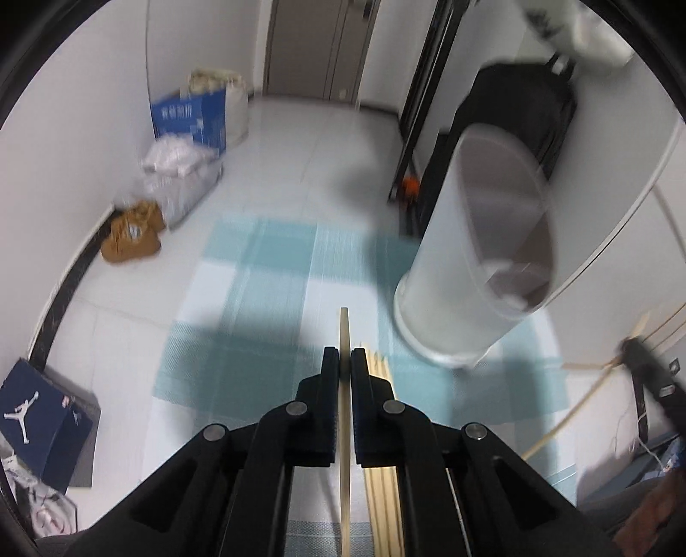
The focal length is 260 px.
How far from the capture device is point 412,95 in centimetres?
155.4

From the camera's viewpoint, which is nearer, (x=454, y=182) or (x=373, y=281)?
(x=454, y=182)

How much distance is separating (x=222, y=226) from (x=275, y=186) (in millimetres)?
838

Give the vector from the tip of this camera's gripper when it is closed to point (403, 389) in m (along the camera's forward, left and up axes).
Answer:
(0.085, -0.053, -0.049)

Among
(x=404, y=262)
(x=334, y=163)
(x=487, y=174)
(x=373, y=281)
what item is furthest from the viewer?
(x=334, y=163)

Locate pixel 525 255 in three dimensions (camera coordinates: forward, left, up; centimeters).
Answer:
(19.3, -16.3, 3.4)

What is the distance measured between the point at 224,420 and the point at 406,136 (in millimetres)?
1898

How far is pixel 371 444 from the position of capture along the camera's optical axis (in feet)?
0.209

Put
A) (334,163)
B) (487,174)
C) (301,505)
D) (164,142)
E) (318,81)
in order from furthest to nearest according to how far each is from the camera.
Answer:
(318,81) > (334,163) > (164,142) > (487,174) > (301,505)

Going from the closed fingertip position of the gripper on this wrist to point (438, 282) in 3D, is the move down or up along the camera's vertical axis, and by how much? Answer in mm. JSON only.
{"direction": "up", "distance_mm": 42}

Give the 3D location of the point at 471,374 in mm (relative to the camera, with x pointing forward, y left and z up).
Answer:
(234, -129, -81)

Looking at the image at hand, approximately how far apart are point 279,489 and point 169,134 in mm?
1329

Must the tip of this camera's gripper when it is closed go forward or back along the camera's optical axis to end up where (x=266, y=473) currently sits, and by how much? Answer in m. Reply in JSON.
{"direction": "back", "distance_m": 0.080}

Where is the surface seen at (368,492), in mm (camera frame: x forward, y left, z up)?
(158, -19, -151)

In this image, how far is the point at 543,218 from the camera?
175 millimetres

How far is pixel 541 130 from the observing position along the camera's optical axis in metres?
0.251

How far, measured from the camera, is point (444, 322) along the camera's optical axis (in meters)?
0.204

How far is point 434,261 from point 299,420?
0.516 ft

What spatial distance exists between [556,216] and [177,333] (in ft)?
1.849

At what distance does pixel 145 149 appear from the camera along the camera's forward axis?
2.577 ft

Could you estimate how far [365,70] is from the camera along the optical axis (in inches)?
63.80

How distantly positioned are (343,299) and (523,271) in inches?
6.60

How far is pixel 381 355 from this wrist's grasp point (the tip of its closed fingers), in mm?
109

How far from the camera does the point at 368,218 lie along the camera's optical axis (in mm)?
995

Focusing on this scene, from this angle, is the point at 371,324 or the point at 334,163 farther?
the point at 334,163

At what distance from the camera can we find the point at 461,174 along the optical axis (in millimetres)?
147

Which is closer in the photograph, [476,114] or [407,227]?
[476,114]
